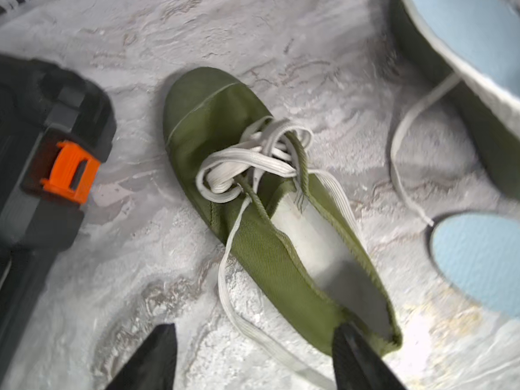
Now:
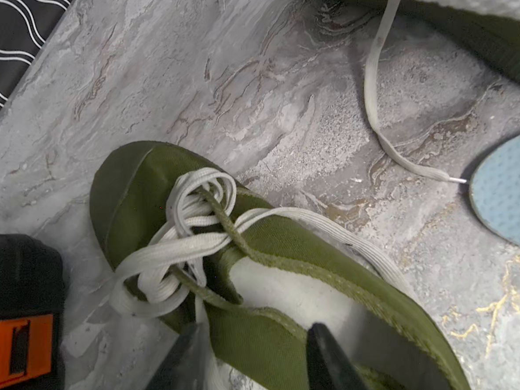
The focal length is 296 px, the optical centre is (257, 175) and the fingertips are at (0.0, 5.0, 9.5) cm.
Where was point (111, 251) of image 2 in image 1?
[172, 140]
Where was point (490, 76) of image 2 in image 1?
[478, 166]
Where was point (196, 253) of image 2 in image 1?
[274, 170]
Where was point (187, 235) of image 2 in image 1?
[268, 155]
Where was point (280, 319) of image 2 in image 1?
[287, 246]
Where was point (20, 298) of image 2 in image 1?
[92, 137]
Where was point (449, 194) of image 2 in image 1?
[419, 228]
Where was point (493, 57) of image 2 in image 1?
[487, 156]
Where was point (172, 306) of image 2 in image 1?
[224, 199]
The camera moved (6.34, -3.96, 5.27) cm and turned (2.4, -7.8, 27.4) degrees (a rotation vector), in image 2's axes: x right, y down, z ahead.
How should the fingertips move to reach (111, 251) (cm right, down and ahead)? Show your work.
Same point in image 1: (172, 140)
Lens distortion: small
With the camera's turn undone = (172, 140) rotated by (-2.4, 7.8, -27.4) degrees = (209, 185)
Disparity in x = 209 − 111 = 98 px
Pixels from centre = 209 − 257 = -48 px
Depth = (focal length × move right − pixels from centre × move ahead) ÷ disparity = (296 × 6.34 − (-48) × 5.27) ÷ 98 = (1876.64 − (-252.96)) ÷ 98 = 2129.6 ÷ 98 = 21.7 cm
Right of the camera ≈ -10.7 cm
Down from the camera ≈ 5.3 cm
From the fingertips = (right, down, depth) − fingertips = (-10.7, 5.3, 21.7) − (0.0, 5.0, 9.5) = (-10.7, 0.3, 12.2) cm
Between the fingers? no
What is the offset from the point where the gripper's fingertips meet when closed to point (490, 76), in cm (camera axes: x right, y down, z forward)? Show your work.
Same point in image 1: (478, 166)
Lens distortion: small
With the camera's turn undone = (478, 166) rotated by (-2.4, 7.8, -27.4) degrees = (514, 56)
Disparity in x = 514 − 490 = 24 px
Pixels from centre = 514 − 257 = 257 px
Depth = (focal length × move right − pixels from centre × move ahead) ÷ disparity = (296 × 6.34 − 257 × 5.27) ÷ 24 = (1876.64 − 1354.39) ÷ 24 = 522.25 ÷ 24 = 21.8 cm
Right of the camera ≈ 17.3 cm
Down from the camera ≈ -6.8 cm
From the fingertips = (right, down, depth) − fingertips = (17.3, -6.8, 21.8) − (0.0, 5.0, 9.5) = (17.3, -11.8, 12.3) cm
Between the fingers? no
